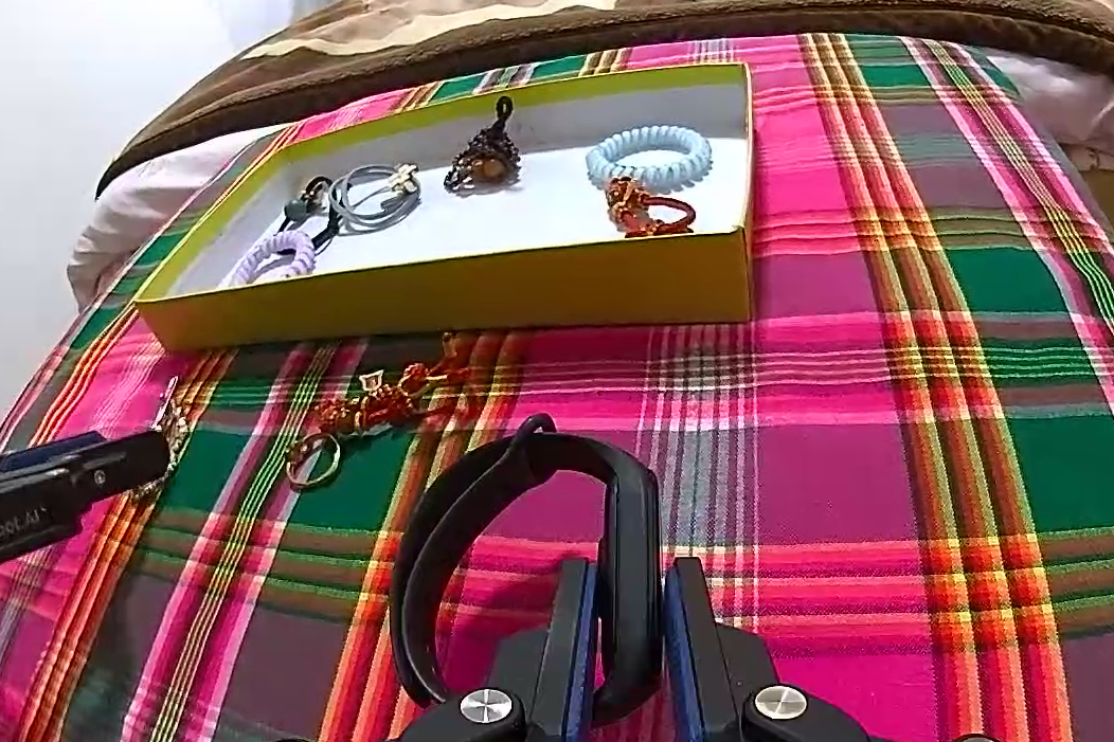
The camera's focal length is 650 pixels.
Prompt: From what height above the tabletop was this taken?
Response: About 13.6 centimeters.

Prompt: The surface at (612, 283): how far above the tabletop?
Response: About 1.8 centimeters.

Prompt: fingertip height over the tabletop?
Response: About 1.6 centimeters.

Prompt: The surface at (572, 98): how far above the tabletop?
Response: About 2.1 centimeters.

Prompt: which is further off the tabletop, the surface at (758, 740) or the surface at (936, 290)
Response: The surface at (758, 740).

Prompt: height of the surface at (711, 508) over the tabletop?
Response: About 0.0 centimeters.

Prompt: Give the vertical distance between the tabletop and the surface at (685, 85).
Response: About 2.2 centimeters.

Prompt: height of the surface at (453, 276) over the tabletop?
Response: About 2.6 centimeters.

